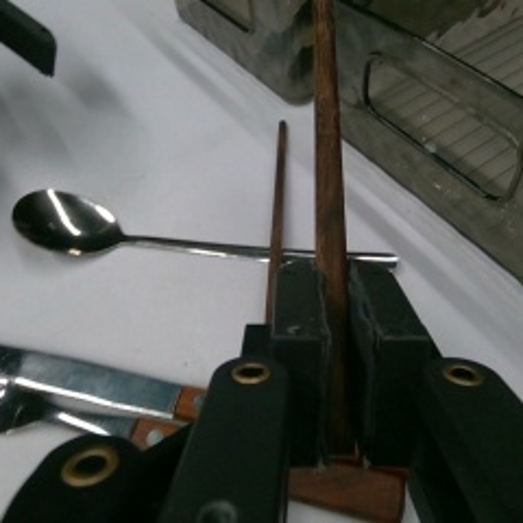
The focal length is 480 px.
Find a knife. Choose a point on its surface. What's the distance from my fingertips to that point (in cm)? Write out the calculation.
Where the fingertips would meet: pixel (318, 289), depth ≈ 11.2 cm
Knife: pixel (136, 395), depth ≈ 18.2 cm
Forward = object depth - fingertip depth = 18.2 - 11.2 = 7.0 cm
Right of the fingertips ≈ -6.4 cm
Down from the fingertips ≈ 4.5 cm
Straight-line distance = sqrt(forward^2 + right^2 + down^2) = sqrt(7.0^2 + (-6.4)^2 + 4.5^2) = 10.5 cm
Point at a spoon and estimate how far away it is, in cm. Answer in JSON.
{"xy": [62, 221], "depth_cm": 22.9}
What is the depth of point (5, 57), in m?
0.344
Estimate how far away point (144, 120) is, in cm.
28.8
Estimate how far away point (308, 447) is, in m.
0.074
